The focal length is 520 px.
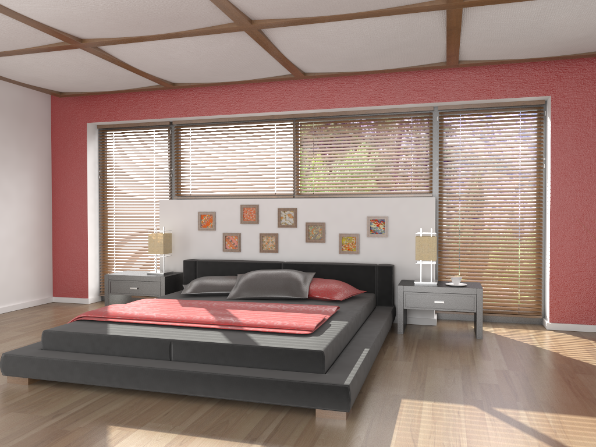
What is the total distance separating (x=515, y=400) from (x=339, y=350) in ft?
3.37

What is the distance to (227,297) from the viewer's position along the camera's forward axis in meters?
4.47

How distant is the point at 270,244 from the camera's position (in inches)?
208

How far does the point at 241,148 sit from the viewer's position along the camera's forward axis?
18.7 ft

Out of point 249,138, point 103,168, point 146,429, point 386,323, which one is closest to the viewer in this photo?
point 146,429

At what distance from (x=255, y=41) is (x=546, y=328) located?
11.7ft

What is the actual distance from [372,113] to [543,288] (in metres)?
2.36

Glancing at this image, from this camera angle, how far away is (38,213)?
5.93 m

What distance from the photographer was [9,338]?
4.35m

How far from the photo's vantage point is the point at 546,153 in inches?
189

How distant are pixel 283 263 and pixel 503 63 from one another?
2697 millimetres

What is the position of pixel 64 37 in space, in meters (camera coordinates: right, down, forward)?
(-1.74, -1.39, 3.85)

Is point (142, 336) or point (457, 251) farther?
point (457, 251)

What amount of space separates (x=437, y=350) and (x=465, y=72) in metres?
2.58

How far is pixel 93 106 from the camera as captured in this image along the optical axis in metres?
5.95

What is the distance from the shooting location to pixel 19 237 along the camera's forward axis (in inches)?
223

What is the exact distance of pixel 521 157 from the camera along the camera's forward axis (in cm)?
486

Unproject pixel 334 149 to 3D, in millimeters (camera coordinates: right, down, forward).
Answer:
(383, -770, 5353)

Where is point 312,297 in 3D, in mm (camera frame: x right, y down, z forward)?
(126, 625, 4380)

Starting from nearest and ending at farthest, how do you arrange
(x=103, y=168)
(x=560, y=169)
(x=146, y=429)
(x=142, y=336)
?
(x=146, y=429) → (x=142, y=336) → (x=560, y=169) → (x=103, y=168)

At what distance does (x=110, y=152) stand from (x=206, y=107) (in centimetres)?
140

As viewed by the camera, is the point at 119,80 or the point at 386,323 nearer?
the point at 386,323

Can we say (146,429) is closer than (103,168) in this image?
Yes
